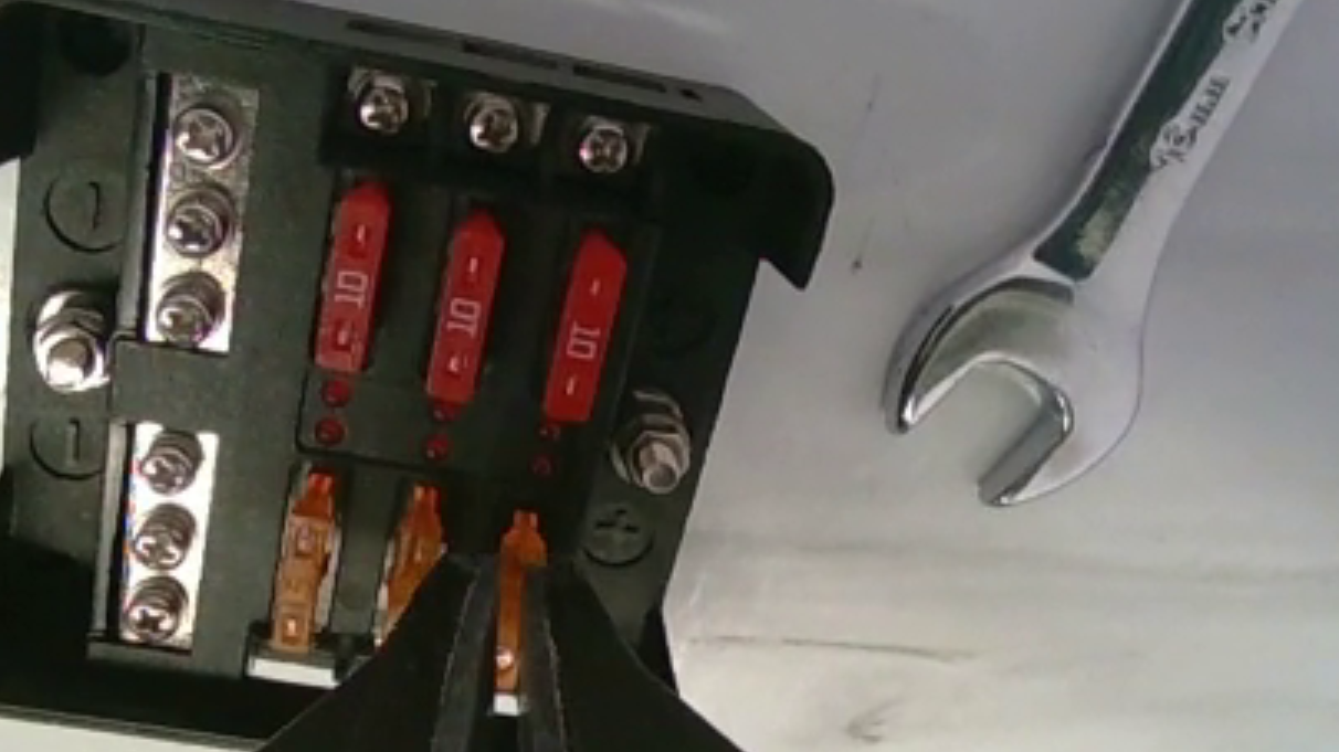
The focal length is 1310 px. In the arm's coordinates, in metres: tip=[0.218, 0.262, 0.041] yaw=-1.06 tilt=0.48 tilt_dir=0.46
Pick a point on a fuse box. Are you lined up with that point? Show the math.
Fuse box: at (376, 296)
Spot straight below the gripper: (483, 461)
Gap right in the image ≈ -0.010 m
Gap up in the image ≈ 0.034 m
Image right, in the arm's axes = (cos(yaw), sin(yaw)) = (cos(-1.06), sin(-1.06)) = (0.489, -0.872)
Image up, in the arm's axes = (-sin(yaw), cos(yaw)) = (0.872, 0.489)
Move = gap right × image right + gap up × image up = -0.010 × (0.489, -0.872) + 0.034 × (0.872, 0.489) = (0.025, 0.025) m
Goal = tip + move = (0.218, 0.262) + (0.025, 0.025) = (0.243, 0.287) m
Length of the move = √(0.025² + 0.025²) = 0.035 m
Lined up (within 0.02 m)? 0.035 ≥ 0.02, so no
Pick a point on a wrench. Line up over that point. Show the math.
Wrench: at (1055, 319)
Spot straight below the gripper: (483, 461)
Gap right in the image ≈ 0.077 m
Gap up in the image ≈ 0.020 m
Image right, in the arm's axes = (cos(yaw), sin(yaw)) = (cos(-1.06), sin(-1.06)) = (0.489, -0.872)
Image up, in the arm's axes = (-sin(yaw), cos(yaw)) = (0.872, 0.489)
Move = gap right × image right + gap up × image up = 0.077 × (0.489, -0.872) + 0.020 × (0.872, 0.489) = (0.055, -0.057) m
Goal = tip + move = (0.218, 0.262) + (0.055, -0.057) = (0.273, 0.205) m
Length of the move = √(0.055² + (-0.057)²) = 0.079 m
Already lined up (within 0.02 m)? 0.079 ≥ 0.02, so no
